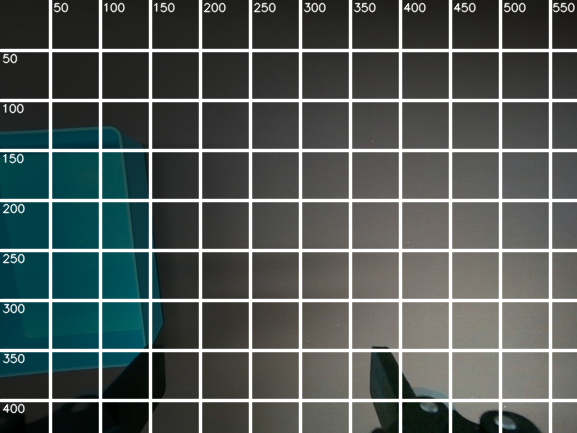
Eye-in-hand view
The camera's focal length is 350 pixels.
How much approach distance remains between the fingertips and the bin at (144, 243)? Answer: 0.345 m.
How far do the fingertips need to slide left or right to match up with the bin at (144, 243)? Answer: 0.204 m to the left.
